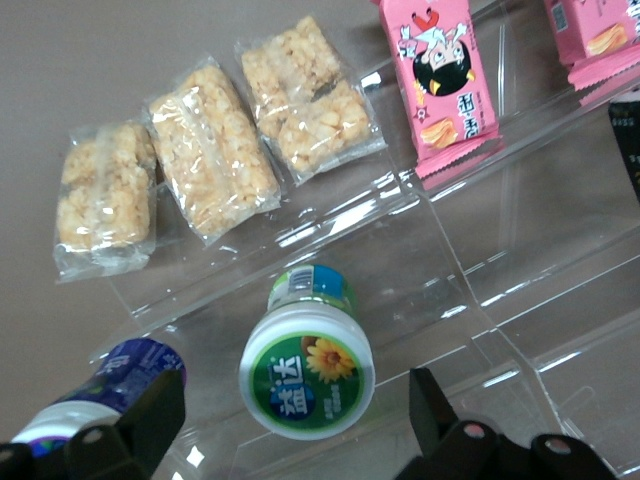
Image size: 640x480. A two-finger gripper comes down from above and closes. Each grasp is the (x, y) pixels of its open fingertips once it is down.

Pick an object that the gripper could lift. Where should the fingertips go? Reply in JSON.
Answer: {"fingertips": [[228, 338], [391, 353]]}

